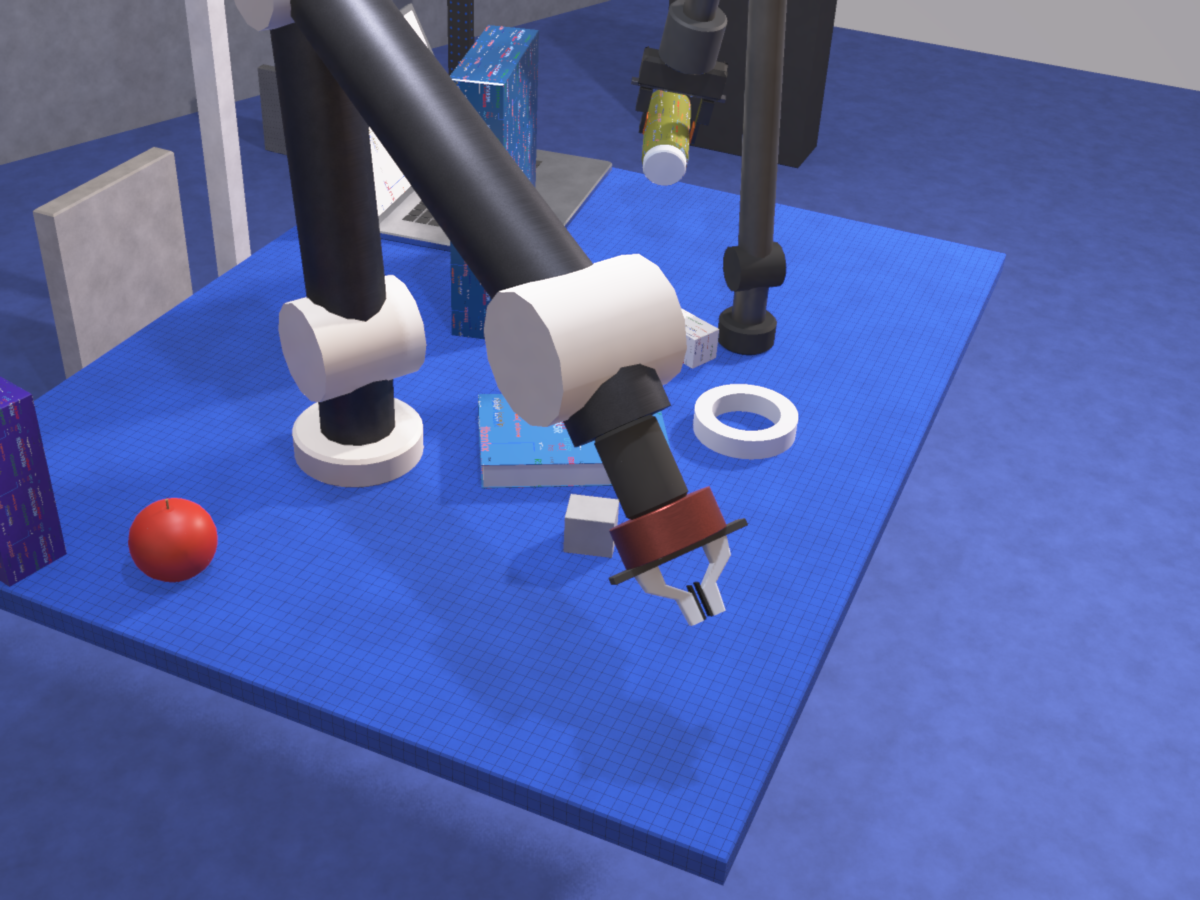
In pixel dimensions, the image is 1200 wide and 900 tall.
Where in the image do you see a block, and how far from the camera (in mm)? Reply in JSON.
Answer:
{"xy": [590, 525], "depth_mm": 1331}

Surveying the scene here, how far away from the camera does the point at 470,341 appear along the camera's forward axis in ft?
5.499

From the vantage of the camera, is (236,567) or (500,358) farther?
(236,567)

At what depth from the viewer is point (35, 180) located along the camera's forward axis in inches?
162.85

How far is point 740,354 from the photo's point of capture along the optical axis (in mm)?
1680

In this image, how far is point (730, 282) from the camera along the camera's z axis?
1647mm

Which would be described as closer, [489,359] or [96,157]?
[489,359]

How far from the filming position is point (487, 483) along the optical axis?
1.433 m

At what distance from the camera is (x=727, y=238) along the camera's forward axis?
193.8 cm

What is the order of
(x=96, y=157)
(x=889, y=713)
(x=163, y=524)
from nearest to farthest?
1. (x=163, y=524)
2. (x=889, y=713)
3. (x=96, y=157)

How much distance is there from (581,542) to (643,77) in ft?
2.339

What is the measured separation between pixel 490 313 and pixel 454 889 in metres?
1.361

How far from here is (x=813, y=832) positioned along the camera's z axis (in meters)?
2.255

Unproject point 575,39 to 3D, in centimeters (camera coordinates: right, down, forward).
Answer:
(-9.4, -158.2, 540.2)

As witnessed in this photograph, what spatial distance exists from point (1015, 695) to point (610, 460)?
1.753 metres

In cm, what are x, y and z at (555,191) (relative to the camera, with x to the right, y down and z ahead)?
(-6.4, -37.1, 201.2)

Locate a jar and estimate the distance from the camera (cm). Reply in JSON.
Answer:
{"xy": [666, 138], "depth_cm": 179.9}

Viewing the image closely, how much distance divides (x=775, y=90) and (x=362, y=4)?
0.554m

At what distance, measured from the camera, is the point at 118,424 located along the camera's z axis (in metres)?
1.499
